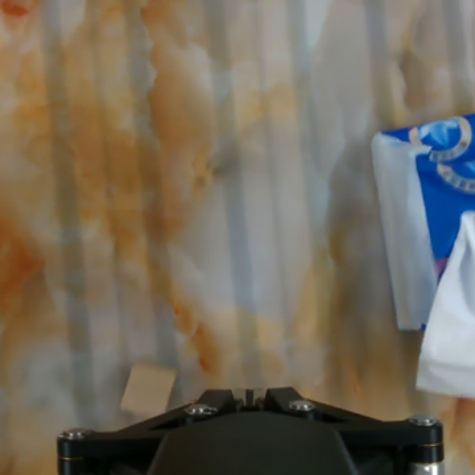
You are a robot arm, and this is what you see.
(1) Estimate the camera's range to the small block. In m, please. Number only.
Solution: 0.270
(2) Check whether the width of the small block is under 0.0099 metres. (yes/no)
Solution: No
